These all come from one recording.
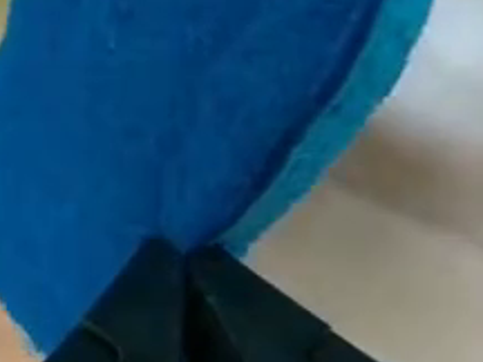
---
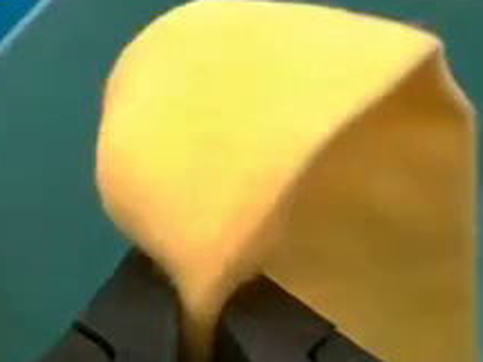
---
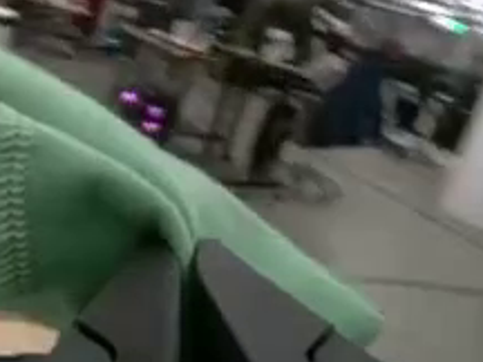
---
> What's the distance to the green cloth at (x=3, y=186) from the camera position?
About 4.0in.
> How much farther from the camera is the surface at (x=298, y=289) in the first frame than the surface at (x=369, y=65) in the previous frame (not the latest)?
2.7in.
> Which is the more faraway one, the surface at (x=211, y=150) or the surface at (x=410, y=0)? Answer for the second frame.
The surface at (x=410, y=0).
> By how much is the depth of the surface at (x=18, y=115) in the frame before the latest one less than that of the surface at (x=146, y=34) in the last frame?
211.4in.
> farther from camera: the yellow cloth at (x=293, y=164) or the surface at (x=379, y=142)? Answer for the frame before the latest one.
The surface at (x=379, y=142).
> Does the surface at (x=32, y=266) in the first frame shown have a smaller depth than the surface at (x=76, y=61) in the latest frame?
Yes.
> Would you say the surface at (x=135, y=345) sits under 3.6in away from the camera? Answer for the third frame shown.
Yes.
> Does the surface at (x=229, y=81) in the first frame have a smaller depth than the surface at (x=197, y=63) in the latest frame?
Yes.
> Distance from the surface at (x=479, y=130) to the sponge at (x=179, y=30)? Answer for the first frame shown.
About 3.2in.
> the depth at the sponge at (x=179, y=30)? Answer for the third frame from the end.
About 4.2in.
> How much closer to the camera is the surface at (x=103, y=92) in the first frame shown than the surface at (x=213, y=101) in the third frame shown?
215.6in.
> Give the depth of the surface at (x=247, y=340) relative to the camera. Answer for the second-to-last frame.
About 2.9in.
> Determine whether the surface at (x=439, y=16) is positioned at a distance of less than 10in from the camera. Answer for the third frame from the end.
Yes.
